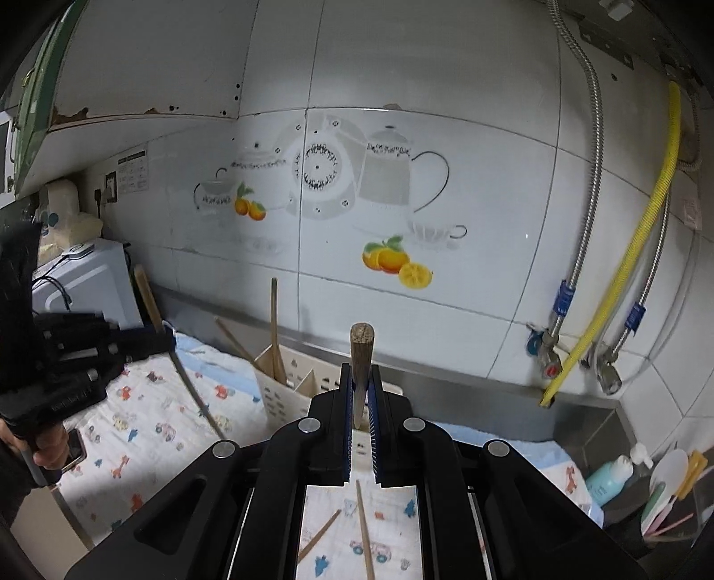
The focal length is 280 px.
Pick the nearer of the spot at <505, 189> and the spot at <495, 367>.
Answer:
The spot at <505, 189>
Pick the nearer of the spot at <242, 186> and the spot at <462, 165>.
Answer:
The spot at <462, 165>
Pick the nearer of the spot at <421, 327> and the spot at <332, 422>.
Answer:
The spot at <332, 422>
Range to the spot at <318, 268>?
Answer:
About 41.0 cm
